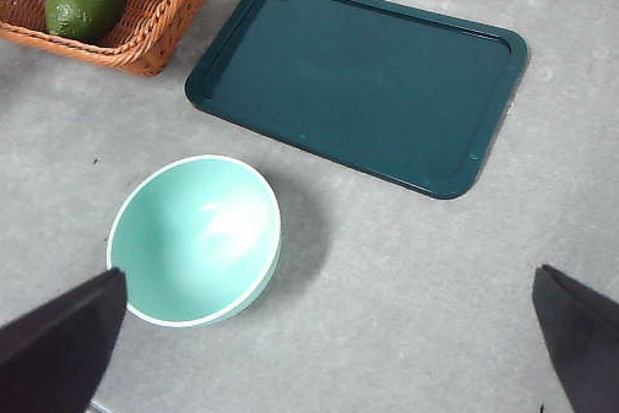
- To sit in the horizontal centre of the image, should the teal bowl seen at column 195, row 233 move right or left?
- Right.
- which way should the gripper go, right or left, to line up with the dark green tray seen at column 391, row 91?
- Right.
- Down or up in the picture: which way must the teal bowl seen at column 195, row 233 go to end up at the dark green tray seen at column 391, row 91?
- Up.
